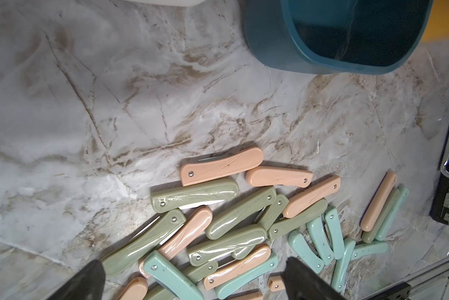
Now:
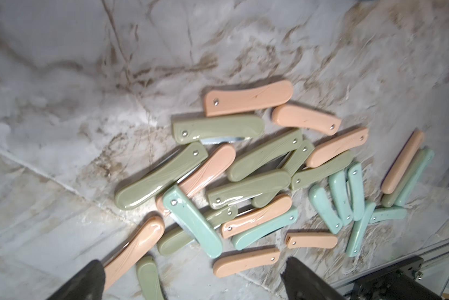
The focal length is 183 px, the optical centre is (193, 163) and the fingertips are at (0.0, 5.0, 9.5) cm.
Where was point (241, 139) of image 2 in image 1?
[217, 201]
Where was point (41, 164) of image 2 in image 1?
[29, 243]
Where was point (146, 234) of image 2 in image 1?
[130, 294]
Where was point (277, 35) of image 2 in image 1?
[245, 109]
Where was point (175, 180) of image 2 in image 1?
[156, 244]
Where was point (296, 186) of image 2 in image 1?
[274, 235]
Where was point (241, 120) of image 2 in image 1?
[216, 186]
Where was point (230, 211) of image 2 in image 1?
[211, 266]
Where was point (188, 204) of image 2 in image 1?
[168, 267]
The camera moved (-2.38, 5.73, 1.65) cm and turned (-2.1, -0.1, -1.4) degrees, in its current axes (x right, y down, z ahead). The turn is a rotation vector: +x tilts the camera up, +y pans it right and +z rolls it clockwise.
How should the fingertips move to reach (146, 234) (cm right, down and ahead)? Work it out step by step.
Match in image 1: (130, 294)
Lens distortion: small, but non-square pixels can throw off triangulation
Estimated depth ~ 18.5 cm
Right of the camera ~ -4.8 cm
Down from the camera ~ 6.7 cm
From the fingertips = (right, down, depth) - fingertips = (-4.8, 6.7, 18.5) - (0.0, 5.0, 9.5) = (-4.8, 1.7, 9.0) cm
If I closed now, would that point be between the fingertips? no
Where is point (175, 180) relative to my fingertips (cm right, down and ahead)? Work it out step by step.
Match in image 1: (156, 244)
Lens distortion: small, but non-square pixels can throw off triangulation
Estimated depth ~ 18.1 cm
Right of the camera = (x - centre x) * depth / focal length = (175 - 193) * 18.1 / 183 = -1.8 cm
Down from the camera = (y - centre y) * depth / focal length = (180 - 163) * 18.1 / 183 = 1.7 cm
From the fingertips = (right, down, depth) - fingertips = (-1.8, 1.7, 18.1) - (0.0, 5.0, 9.5) = (-1.8, -3.3, 8.6) cm
If I closed now, would that point be between the fingertips? no
